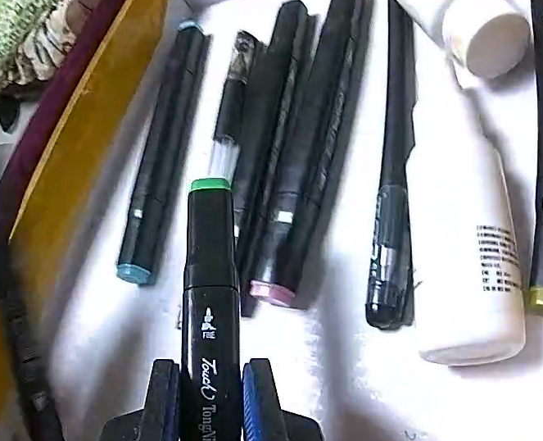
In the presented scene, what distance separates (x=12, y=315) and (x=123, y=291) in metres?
0.06

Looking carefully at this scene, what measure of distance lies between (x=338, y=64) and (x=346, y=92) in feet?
0.04

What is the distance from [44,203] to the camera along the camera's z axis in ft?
0.74

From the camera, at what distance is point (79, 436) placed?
0.633 feet

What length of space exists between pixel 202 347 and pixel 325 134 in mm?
96

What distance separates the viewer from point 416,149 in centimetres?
14.8

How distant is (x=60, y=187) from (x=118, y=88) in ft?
0.20

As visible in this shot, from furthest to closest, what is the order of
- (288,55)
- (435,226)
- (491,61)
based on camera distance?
(288,55)
(491,61)
(435,226)

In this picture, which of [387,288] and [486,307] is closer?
[486,307]

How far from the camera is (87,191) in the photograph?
24.3 cm

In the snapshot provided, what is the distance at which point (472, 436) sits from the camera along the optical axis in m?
0.12

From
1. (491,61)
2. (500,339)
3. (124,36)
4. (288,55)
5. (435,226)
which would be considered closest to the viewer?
(500,339)

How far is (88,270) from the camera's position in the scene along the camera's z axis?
233 mm

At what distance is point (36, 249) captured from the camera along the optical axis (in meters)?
0.22

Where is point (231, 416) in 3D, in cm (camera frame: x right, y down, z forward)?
(-0.8, 4.5, 10.9)

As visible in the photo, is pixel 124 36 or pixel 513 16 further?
pixel 124 36

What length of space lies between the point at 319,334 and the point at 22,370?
10.8 cm

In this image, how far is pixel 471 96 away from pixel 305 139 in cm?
6.2

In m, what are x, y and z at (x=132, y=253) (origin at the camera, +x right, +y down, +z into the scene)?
(-0.058, 0.014, 0.204)

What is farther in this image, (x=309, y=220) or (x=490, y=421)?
(x=309, y=220)

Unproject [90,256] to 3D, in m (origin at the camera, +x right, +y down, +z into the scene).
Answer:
(-0.089, 0.017, 0.237)

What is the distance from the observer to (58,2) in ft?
4.76

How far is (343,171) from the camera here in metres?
0.18
